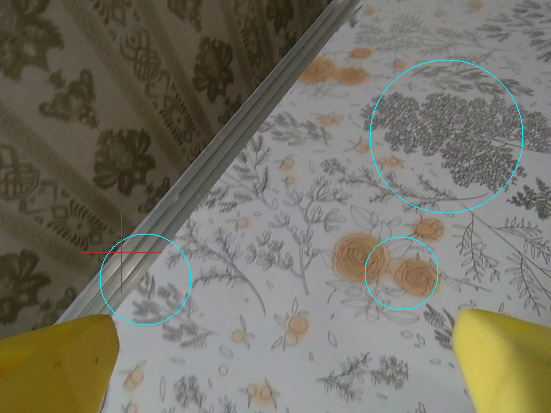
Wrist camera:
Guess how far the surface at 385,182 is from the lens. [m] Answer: 0.277 m.
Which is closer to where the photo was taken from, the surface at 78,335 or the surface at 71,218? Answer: The surface at 78,335.
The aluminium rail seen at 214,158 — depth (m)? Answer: 0.323 m.
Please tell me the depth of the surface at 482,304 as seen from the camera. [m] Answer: 0.217 m.
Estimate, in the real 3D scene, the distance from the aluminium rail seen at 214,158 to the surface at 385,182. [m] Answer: 0.159 m.
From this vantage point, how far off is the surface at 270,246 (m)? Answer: 0.263 m.
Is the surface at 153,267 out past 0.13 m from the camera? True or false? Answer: True.
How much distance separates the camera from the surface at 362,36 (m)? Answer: 0.386 m.
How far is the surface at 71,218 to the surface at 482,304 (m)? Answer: 0.324 m.
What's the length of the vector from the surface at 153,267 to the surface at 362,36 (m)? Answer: 0.336 m.
